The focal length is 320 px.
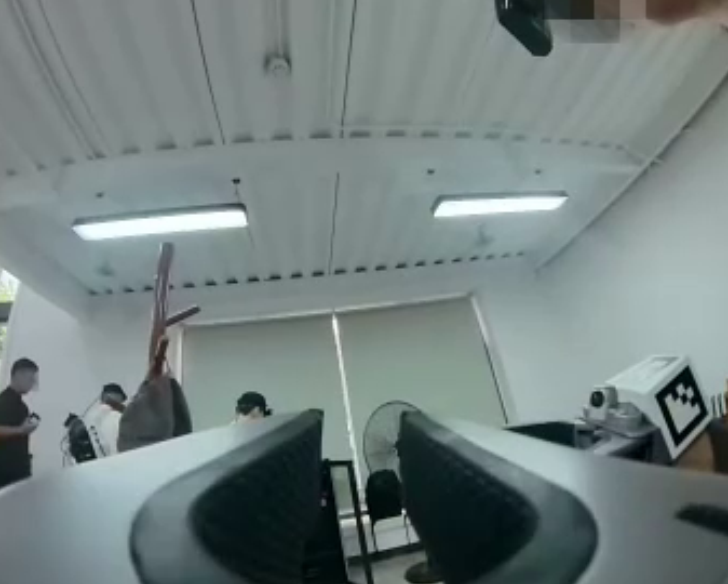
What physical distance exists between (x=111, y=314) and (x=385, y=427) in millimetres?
3221

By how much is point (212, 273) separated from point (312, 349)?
1.361m

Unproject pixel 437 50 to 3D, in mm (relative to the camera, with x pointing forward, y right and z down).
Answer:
(1445, 403, -1276)

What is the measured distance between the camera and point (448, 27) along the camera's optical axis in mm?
1323

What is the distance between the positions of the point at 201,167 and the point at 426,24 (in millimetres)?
1546

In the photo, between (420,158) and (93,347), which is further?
(93,347)

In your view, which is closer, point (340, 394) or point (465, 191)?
point (465, 191)

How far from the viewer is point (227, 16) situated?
3.601 ft

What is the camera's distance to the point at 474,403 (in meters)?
3.655

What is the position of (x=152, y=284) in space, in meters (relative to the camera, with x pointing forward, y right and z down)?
(3.194, -2.318, -0.045)

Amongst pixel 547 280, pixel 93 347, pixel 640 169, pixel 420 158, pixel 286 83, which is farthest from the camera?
pixel 547 280

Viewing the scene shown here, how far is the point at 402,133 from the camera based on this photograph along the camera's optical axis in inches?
77.40

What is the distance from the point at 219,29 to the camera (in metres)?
1.145

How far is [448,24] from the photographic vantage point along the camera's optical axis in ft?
4.298

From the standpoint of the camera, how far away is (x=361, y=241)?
315.7cm

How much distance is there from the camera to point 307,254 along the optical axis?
3.189 metres

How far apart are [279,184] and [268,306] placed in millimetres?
1720

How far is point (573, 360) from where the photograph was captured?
3709 mm

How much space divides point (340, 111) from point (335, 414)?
2943 mm

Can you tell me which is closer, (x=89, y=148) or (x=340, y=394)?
(x=89, y=148)

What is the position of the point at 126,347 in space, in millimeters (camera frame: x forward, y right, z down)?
(3116, -2607, 660)

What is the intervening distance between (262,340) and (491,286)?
113.84 inches

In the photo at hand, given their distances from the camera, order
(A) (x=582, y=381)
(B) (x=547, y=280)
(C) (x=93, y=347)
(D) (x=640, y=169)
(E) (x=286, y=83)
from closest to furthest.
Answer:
(E) (x=286, y=83), (D) (x=640, y=169), (C) (x=93, y=347), (A) (x=582, y=381), (B) (x=547, y=280)
